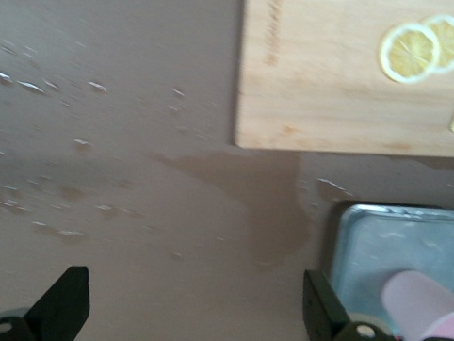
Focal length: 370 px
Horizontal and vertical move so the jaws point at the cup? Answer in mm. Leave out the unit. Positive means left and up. [-200, -99]
